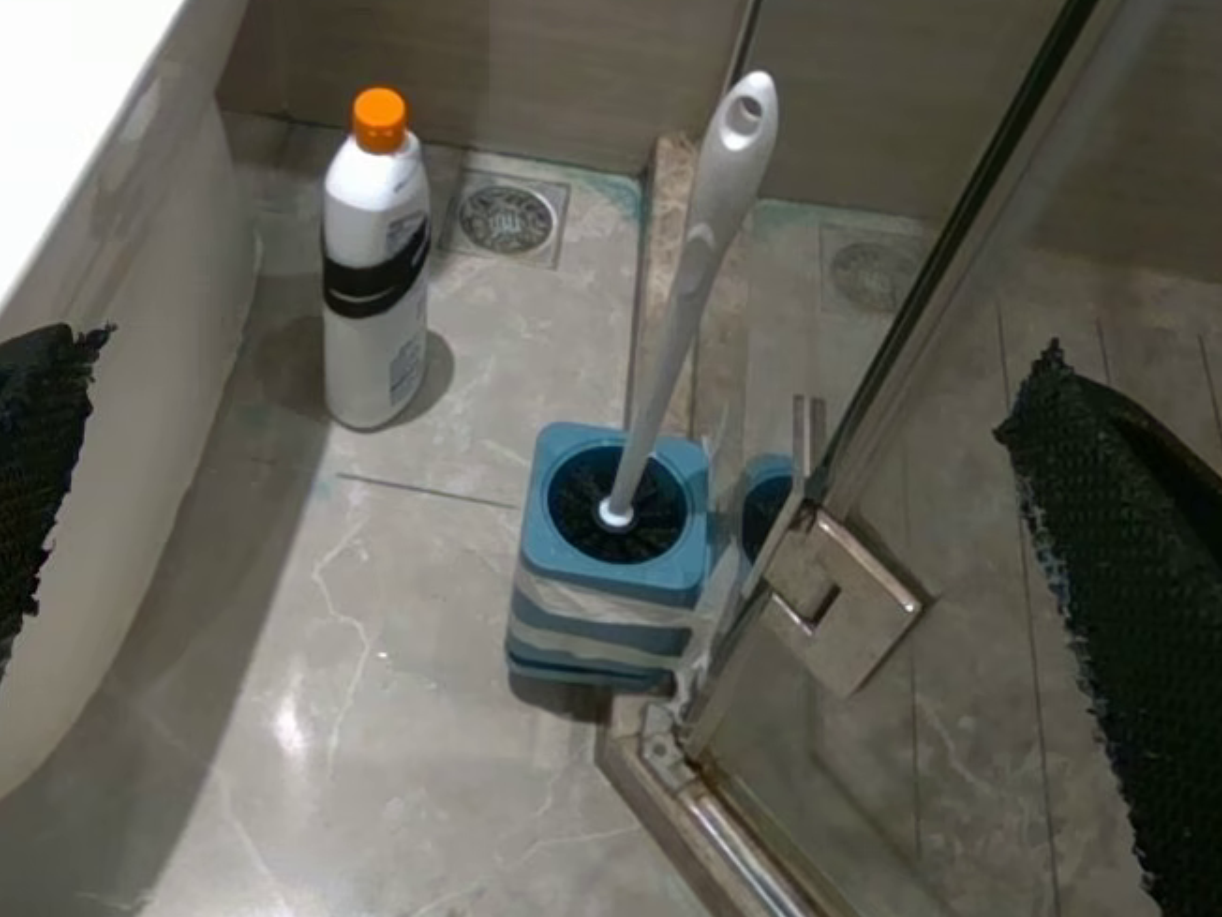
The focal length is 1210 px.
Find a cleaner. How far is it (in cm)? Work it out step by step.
Pixel: (375, 269)
Opposite edges: (321, 258), (430, 258)
Size in pixels = 430 − 321 = 109 px
Real size ≈ 6.9 cm
Distance from the camera = focal length × real size / size in pixels = 1210 × 6.9 / 109 = 76.6 cm
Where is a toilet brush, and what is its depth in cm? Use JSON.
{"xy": [692, 269], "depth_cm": 49.7}
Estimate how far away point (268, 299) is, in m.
0.926
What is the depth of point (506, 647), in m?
0.726
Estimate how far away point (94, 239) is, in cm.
50.0
